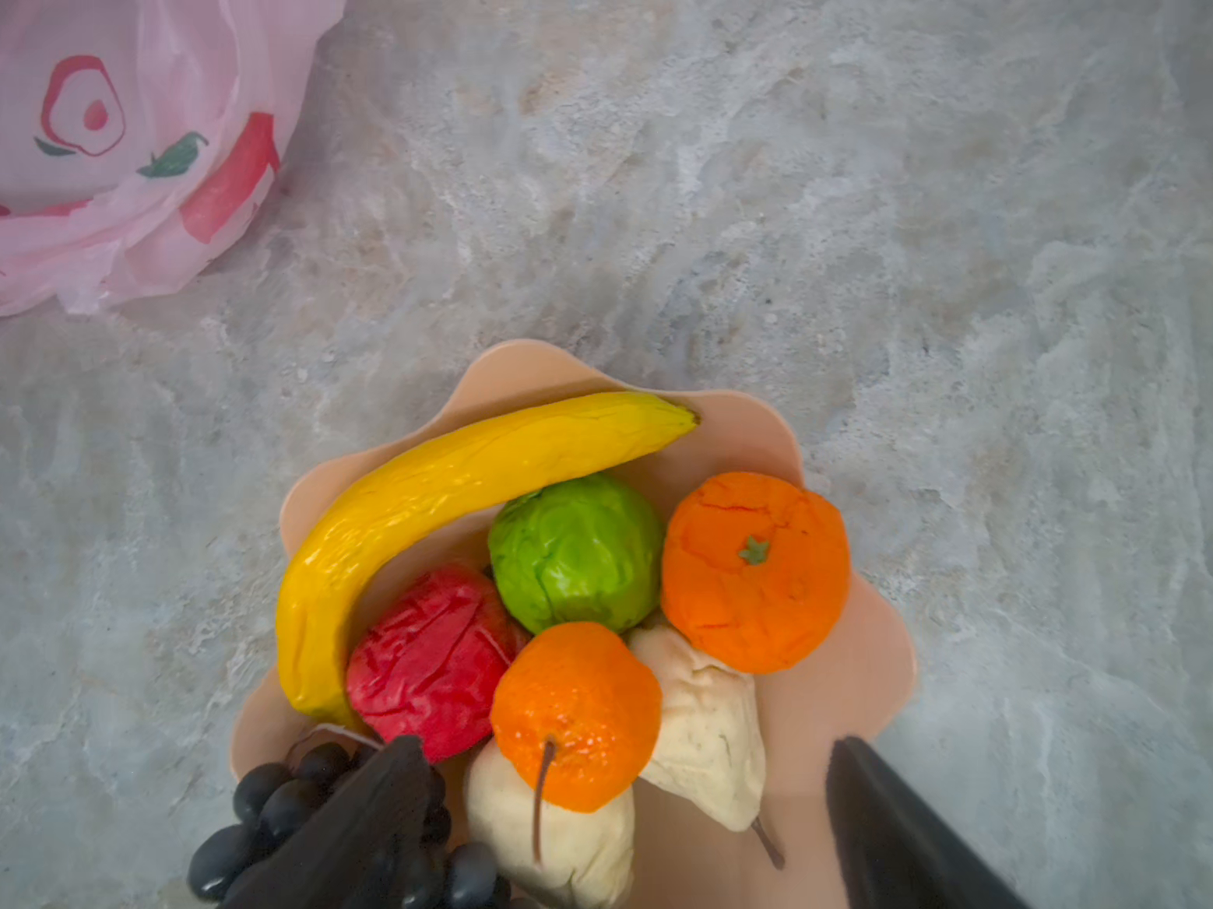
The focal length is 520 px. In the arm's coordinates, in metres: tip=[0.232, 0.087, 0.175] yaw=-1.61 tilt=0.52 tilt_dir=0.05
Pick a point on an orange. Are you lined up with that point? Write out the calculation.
Orange: pixel (575, 692)
Going straight down, the gripper lands at: (635, 629)
Error right in the picture ≈ -0.018 m
Error up in the picture ≈ -0.010 m
Picture right, in the arm's axes = (cos(yaw), sin(yaw)) = (cos(-1.61), sin(-1.61)) = (-0.039, -0.999)
Picture up, in the arm's axes = (-sin(yaw), cos(yaw)) = (0.999, -0.039)
Move = error right × picture right + error up × picture up = -0.018 × (-0.039, -0.999) + (-0.010) × (0.999, -0.039) = (-0.009, 0.018) m
New position = tip + move = (0.232, 0.087) + (-0.009, 0.018) = (0.223, 0.105) m
Length of the move = √((-0.009)² + 0.018²) = 0.02012 m
Lined up (within 0.02 m)? 0.02012 ≥ 0.02, so no
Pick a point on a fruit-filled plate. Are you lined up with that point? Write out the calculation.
Fruit-filled plate: pixel (710, 883)
Going straight down, the gripper lands at: (635, 629)
Error right in the picture ≈ 0.029 m
Error up in the picture ≈ -0.103 m
Picture right, in the arm's axes = (cos(yaw), sin(yaw)) = (cos(-1.61), sin(-1.61)) = (-0.039, -0.999)
Picture up, in the arm's axes = (-sin(yaw), cos(yaw)) = (0.999, -0.039)
Move = error right × picture right + error up × picture up = 0.029 × (-0.039, -0.999) + (-0.103) × (0.999, -0.039) = (-0.104, -0.025) m
New position = tip + move = (0.232, 0.087) + (-0.104, -0.025) = (0.128, 0.062) m
Length of the move = √((-0.104)² + (-0.025)²) = 0.107 m
Lined up (within 0.02 m)? 0.107 ≥ 0.02, so no
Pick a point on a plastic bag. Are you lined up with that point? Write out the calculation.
Plastic bag: pixel (108, 118)
Going straight down, the gripper lands at: (635, 629)
Error right in the picture ≈ -0.277 m
Error up in the picture ≈ 0.235 m
Picture right, in the arm's axes = (cos(yaw), sin(yaw)) = (cos(-1.61), sin(-1.61)) = (-0.039, -0.999)
Picture up, in the arm's axes = (-sin(yaw), cos(yaw)) = (0.999, -0.039)
Move = error right × picture right + error up × picture up = -0.277 × (-0.039, -0.999) + 0.235 × (0.999, -0.039) = (0.246, 0.268) m
New position = tip + move = (0.232, 0.087) + (0.246, 0.268) = (0.478, 0.355) m
Length of the move = √(0.246² + 0.268²) = 0.364 m
Lined up (within 0.02 m)? 0.364 ≥ 0.02, so no
